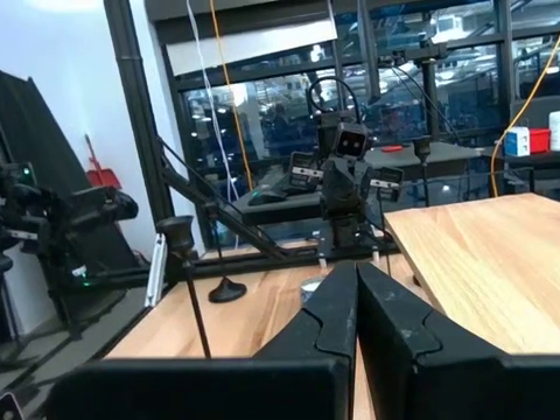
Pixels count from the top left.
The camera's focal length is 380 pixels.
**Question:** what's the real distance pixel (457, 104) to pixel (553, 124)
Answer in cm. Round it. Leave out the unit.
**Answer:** 139

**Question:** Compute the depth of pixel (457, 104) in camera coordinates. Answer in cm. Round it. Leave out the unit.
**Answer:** 332

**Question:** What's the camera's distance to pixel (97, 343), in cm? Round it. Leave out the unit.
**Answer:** 62

